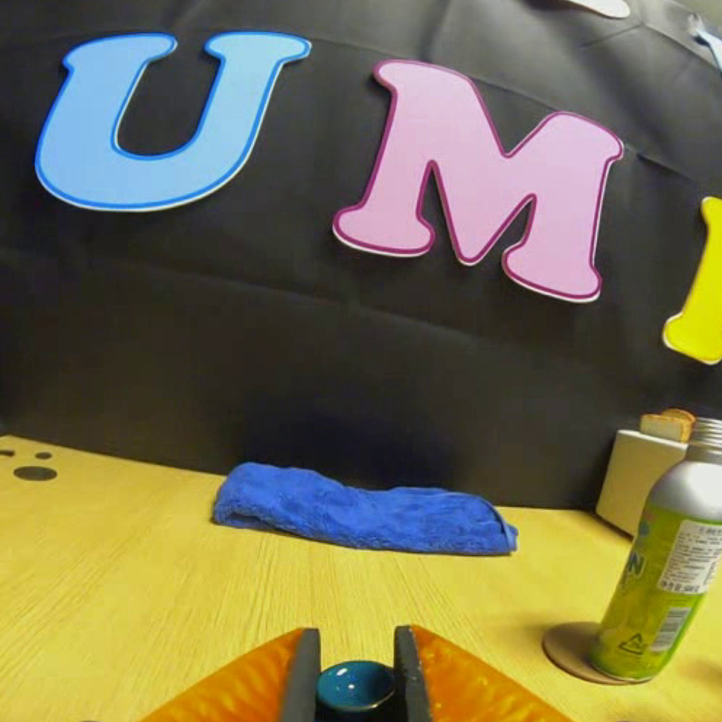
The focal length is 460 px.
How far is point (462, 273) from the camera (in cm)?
53.1
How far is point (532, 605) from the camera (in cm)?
34.2
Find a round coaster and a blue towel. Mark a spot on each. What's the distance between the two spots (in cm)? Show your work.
Round coaster: pixel (570, 637), depth ≈ 28.0 cm
Blue towel: pixel (273, 499), depth ≈ 47.0 cm
Gap in the image plane ≈ 25.6 cm
Depth gap = 47.0 - 28.0 = 19.0 cm
Distance = √(gap in the image plane² + depth gap²) = √(25.6² + 19.0²) = 31.9 cm
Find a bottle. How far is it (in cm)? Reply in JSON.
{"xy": [686, 523], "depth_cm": 20.4}
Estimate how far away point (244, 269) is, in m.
0.50
